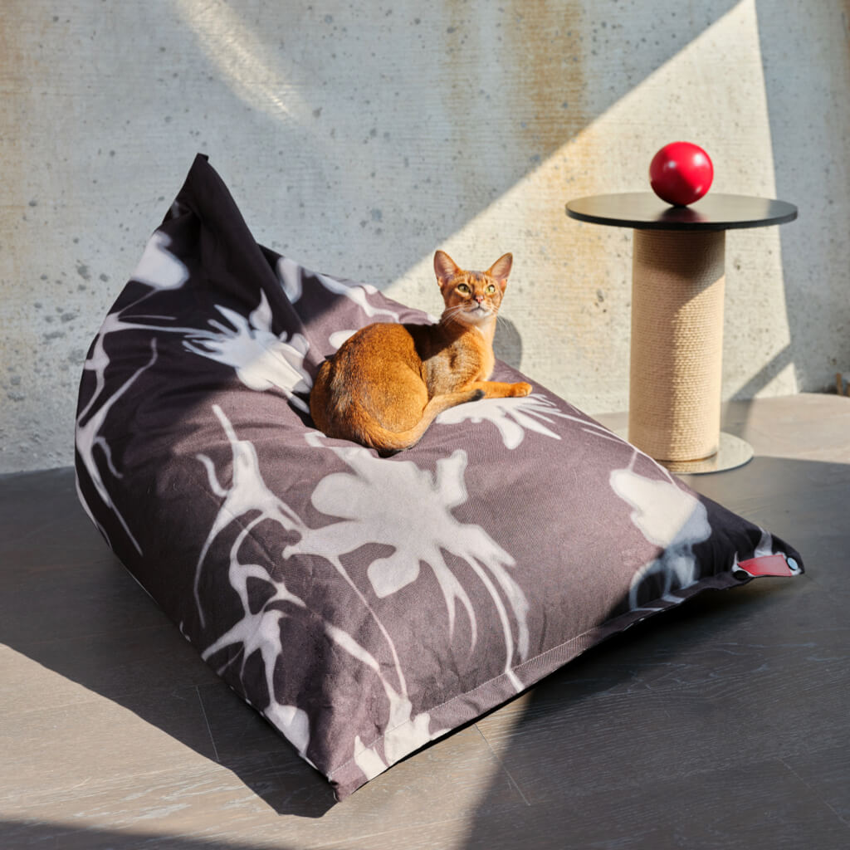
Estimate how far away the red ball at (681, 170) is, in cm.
287.9
